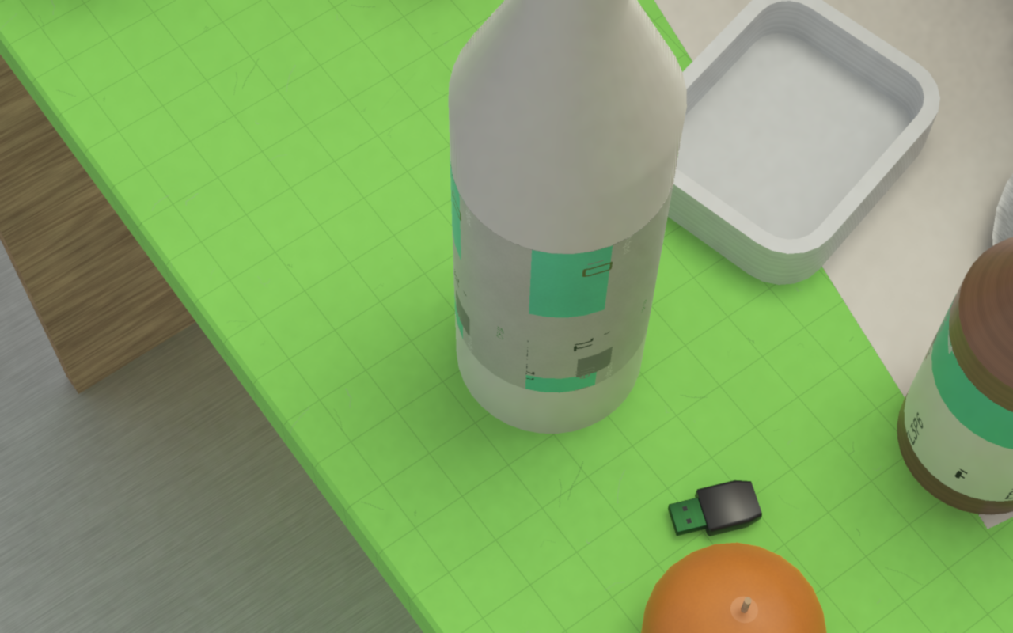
Operator: The length of the plug is what?
Robot: 0.034 metres
Operator: How wide is the plug from the gripper's point of view?
Robot: 0.019 metres
Operator: Along the viewing direction, how far away is the plug?
Robot: 0.716 metres
